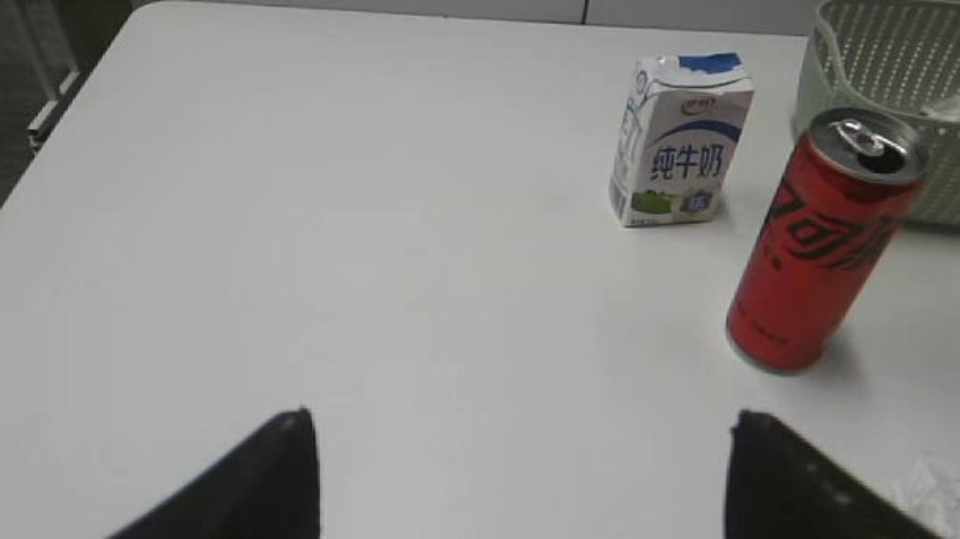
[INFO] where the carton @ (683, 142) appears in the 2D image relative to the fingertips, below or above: above
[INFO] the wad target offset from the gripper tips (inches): right 7.5, down 5.7, forward 7.3
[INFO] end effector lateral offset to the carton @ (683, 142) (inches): right 4.0
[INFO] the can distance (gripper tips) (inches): 11.2
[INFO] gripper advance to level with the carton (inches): 13.8
